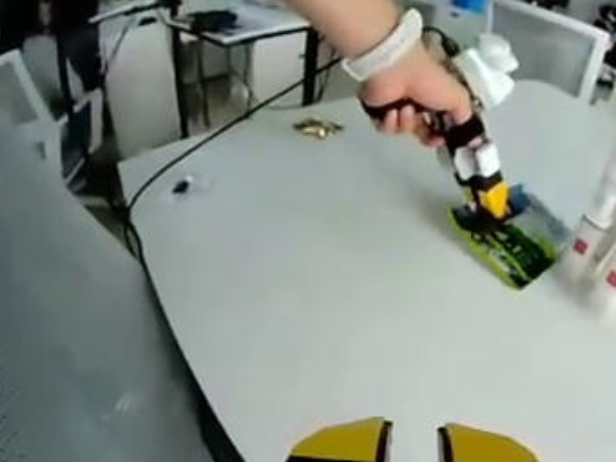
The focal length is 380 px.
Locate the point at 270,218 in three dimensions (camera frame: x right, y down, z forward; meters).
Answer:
(-0.040, -0.013, 0.409)

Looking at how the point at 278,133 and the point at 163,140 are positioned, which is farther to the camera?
the point at 163,140

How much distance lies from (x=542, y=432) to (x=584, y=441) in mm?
38

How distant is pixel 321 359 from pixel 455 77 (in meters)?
0.27

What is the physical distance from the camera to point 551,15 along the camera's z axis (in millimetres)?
853

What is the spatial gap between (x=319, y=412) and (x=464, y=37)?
2958mm

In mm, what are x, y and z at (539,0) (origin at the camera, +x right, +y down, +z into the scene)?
(3077, -3474, 4089)

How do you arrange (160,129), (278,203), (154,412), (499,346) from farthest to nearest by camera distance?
(160,129), (278,203), (499,346), (154,412)

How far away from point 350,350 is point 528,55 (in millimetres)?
1211

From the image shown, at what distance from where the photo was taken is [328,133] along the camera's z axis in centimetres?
56.6

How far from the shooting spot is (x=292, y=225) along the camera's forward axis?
0.40 m

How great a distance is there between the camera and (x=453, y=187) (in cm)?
46.0

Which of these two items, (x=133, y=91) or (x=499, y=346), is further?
(x=133, y=91)

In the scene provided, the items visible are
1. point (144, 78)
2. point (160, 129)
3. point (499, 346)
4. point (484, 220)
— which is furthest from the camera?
point (160, 129)

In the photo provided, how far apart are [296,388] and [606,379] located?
26.2 cm

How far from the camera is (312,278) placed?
343 millimetres

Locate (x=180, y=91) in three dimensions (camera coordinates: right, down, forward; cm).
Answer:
(-58.7, -59.7, 154.3)

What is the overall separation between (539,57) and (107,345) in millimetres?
1328

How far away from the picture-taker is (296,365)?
0.28 m

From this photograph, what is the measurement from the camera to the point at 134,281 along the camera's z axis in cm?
33.2

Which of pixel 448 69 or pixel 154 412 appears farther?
pixel 448 69

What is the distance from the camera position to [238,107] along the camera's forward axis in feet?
7.32

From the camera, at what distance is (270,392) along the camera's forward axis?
25.9 centimetres
